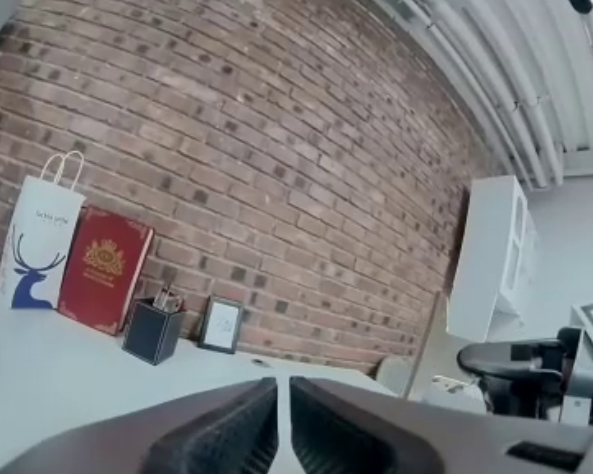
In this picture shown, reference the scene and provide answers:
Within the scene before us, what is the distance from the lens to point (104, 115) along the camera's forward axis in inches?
20.70

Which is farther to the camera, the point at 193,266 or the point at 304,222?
the point at 304,222

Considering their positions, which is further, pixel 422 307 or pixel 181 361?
pixel 422 307

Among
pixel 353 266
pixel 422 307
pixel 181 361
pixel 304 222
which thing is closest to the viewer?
pixel 181 361

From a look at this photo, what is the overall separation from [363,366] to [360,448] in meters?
1.071

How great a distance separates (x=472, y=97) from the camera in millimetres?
1425

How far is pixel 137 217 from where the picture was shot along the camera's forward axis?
576 millimetres

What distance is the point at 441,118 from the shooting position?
1.261 m

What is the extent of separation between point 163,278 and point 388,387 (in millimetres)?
1006

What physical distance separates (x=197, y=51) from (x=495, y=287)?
152.3 cm

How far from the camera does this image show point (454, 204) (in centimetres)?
130.2

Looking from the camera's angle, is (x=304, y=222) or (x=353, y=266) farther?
(x=353, y=266)

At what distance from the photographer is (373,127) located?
98.5 cm

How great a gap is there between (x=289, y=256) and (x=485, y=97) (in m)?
1.677

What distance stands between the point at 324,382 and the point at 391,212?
3.377ft

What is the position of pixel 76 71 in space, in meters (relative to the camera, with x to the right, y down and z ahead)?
(-0.595, -0.483, 0.475)

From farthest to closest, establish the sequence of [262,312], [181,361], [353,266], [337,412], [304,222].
[353,266], [304,222], [262,312], [181,361], [337,412]

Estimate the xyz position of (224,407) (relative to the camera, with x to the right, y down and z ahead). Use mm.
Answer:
(-24, 58, 70)

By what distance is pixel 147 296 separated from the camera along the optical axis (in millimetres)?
583

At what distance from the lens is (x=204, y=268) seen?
662 mm

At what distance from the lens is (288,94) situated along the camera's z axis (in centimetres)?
79.2

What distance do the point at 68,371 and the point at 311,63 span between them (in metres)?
1.119

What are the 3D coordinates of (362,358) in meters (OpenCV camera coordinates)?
(0.285, 0.510, 0.964)
